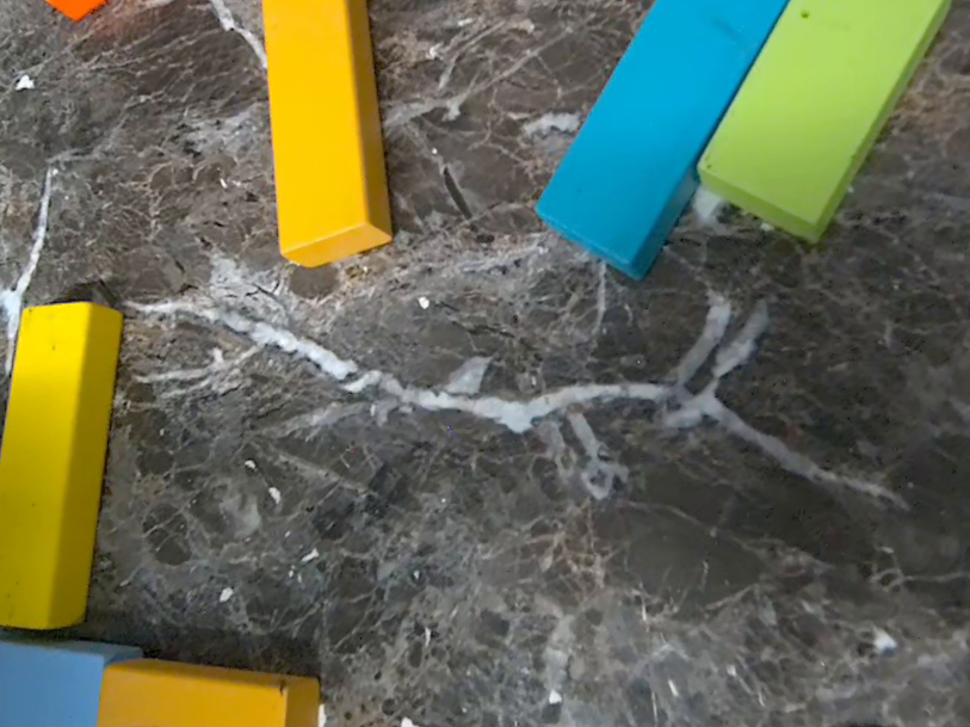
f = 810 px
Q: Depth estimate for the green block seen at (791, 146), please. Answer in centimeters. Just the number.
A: 18.1
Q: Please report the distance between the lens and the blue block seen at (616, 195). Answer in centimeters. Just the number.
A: 19.4
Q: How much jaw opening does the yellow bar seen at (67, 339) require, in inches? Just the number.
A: 1.3
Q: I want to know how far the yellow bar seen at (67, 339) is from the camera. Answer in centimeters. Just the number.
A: 25.1
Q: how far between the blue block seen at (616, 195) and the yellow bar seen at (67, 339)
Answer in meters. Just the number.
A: 0.175
